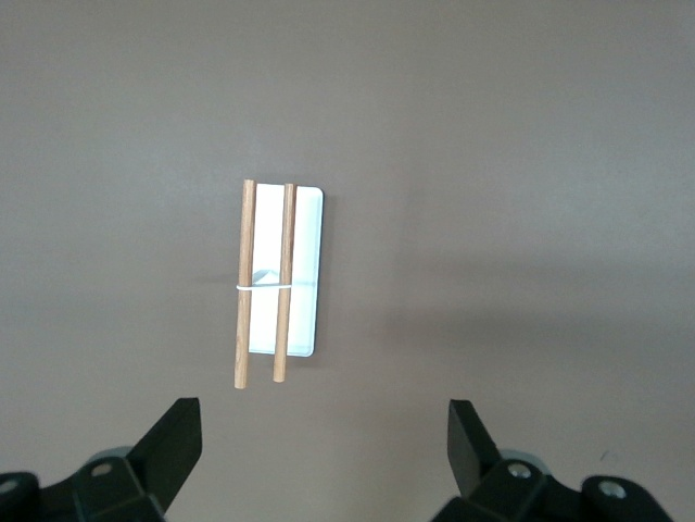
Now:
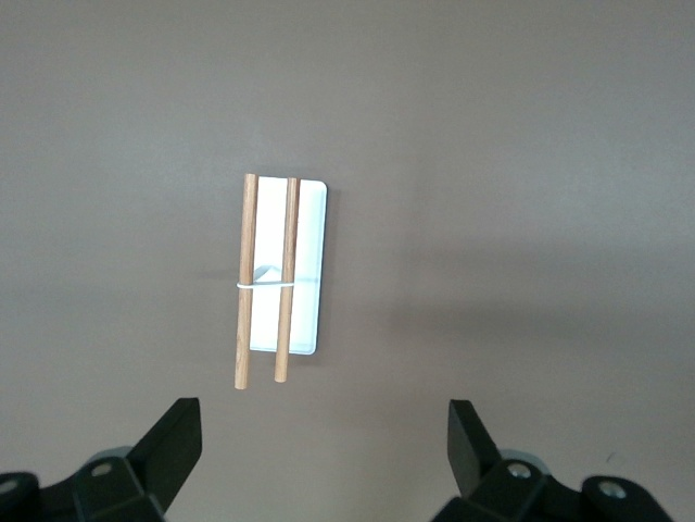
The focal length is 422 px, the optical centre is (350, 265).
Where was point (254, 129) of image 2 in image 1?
[253, 138]
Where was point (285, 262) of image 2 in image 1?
[282, 265]
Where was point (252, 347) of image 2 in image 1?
[251, 349]
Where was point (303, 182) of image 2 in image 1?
[300, 188]
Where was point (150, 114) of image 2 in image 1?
[152, 124]
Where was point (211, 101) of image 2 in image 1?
[211, 111]
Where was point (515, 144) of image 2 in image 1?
[504, 150]
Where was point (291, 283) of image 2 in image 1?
[289, 285]
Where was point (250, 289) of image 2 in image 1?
[249, 291]
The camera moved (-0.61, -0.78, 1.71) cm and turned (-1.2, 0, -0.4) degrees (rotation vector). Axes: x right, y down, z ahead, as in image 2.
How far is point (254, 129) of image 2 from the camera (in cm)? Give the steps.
Match in image 1: (253, 138)
Lens distortion: small
Corrected for the turn = (253, 138) rotated by (1.2, 0, 0.4) degrees = (253, 128)
Disparity in x = 253 - 254 = -1 px, too small to triangulate
Estimated depth ≈ 56.4 cm
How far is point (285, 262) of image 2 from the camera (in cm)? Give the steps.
Match in image 1: (282, 265)
Lens distortion: small
Corrected for the turn = (282, 265) rotated by (1.2, 0, 0.4) degrees = (282, 256)
Disparity in y = 256 - 262 = -6 px, too small to triangulate
Estimated depth ≈ 48.5 cm
